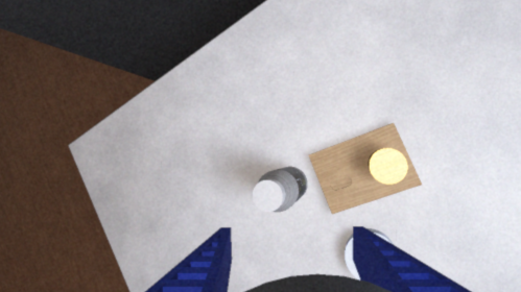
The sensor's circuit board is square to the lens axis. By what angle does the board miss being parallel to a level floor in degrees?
16°.
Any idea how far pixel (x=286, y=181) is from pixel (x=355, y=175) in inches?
4.3 inches.
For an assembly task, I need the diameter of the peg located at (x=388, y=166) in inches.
1.5 inches.
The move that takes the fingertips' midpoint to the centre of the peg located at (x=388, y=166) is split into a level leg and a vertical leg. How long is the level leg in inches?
2.5 inches.
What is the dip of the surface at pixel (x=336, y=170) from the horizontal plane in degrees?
1°.
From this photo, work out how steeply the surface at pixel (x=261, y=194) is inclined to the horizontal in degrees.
0°.
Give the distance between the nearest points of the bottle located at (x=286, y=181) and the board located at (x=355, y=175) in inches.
0.6 inches.
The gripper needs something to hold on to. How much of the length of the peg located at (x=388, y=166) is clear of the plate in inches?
1.3 inches.
